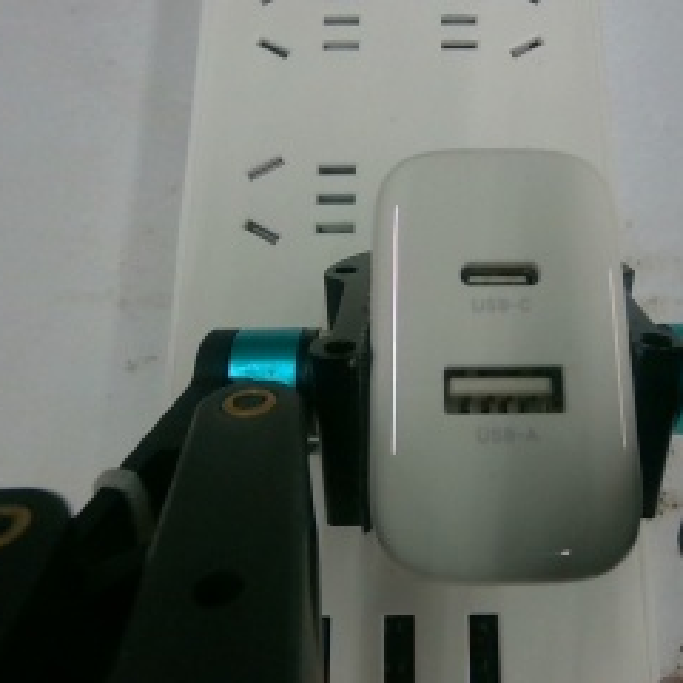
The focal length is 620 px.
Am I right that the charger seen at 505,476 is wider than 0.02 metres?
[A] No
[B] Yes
B
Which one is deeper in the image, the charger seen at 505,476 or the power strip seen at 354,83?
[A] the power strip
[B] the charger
A
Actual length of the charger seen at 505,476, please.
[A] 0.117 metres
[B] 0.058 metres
B
